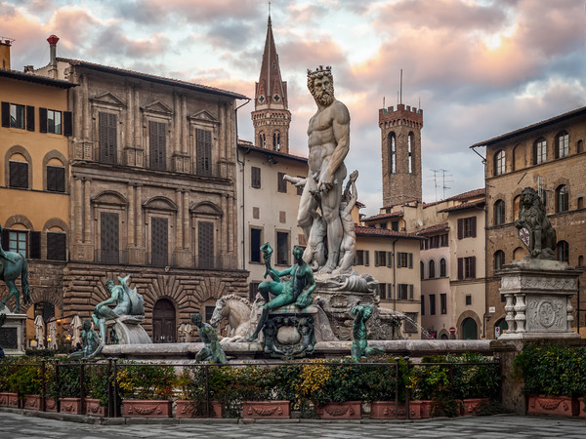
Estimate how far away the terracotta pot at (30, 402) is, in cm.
1800.0
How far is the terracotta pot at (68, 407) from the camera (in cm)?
1671.9
